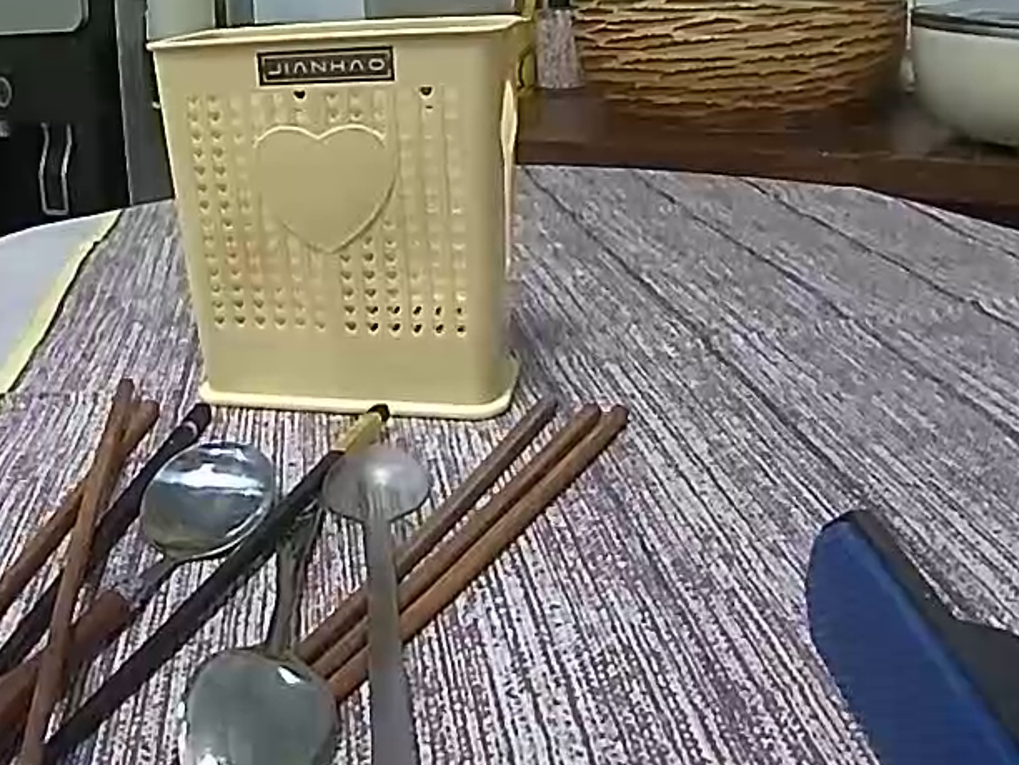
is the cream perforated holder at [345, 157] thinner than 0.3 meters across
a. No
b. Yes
b

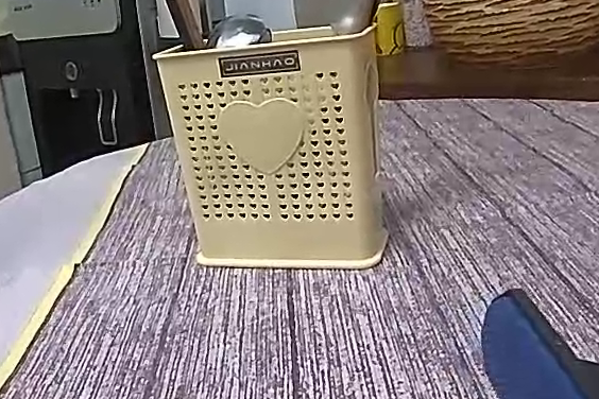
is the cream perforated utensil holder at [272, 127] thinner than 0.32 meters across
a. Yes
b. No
a

